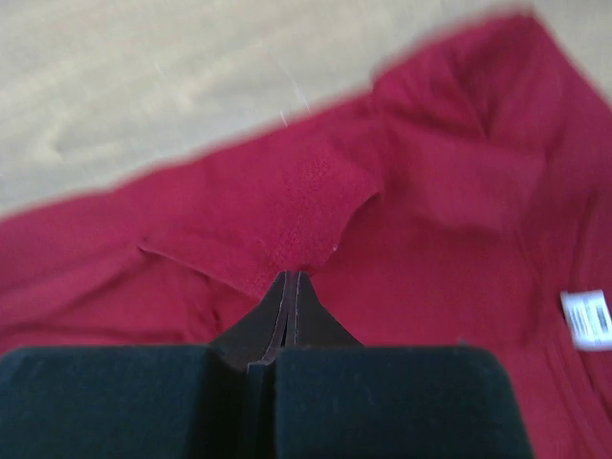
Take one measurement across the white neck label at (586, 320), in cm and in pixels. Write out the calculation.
Real size ≈ 3.1 cm
Opposite edges: (585, 292), (589, 350)
Size in the image = √((589 - 585)² + (350 - 292)²) = 58 px
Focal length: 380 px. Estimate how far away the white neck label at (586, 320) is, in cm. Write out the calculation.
Depth = focal length · real size / size in the image = 380 · 3.1 / 58 = 20.3 cm
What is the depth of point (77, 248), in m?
0.25
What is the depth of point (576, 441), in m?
0.20
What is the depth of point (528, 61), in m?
0.19
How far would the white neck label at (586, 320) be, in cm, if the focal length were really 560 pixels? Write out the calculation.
Depth = focal length · real size / size in the image = 560 · 3.1 / 58 = 29.9 cm
